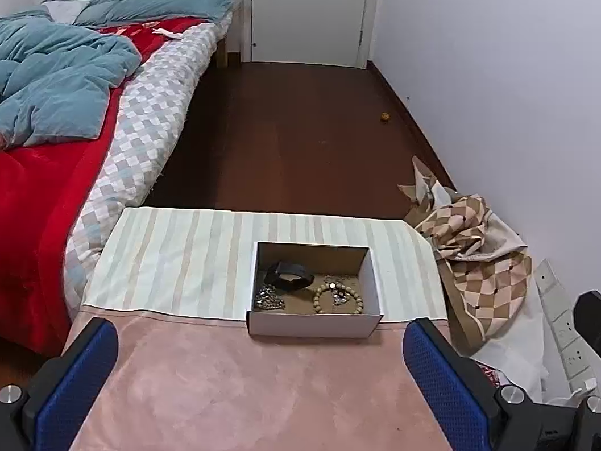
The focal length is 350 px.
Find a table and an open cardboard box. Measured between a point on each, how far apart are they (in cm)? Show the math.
Table: at (256, 430), depth ≈ 37.6 cm
Open cardboard box: at (314, 325), depth ≈ 43.9 cm
Gap across the image ≈ 14.4 cm
Depth gap = 43.9 - 37.6 = 6.3 cm
Distance = sqrt(gap across the image^2 + depth gap^2) = sqrt(14.4^2 + 6.3^2) = 15.7 cm
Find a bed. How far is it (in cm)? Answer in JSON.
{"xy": [0, 151], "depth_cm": 69.6}
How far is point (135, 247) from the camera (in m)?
0.57
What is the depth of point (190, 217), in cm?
62.9
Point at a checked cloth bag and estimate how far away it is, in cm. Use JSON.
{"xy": [478, 253], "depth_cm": 82.8}
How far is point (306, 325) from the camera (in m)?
0.44
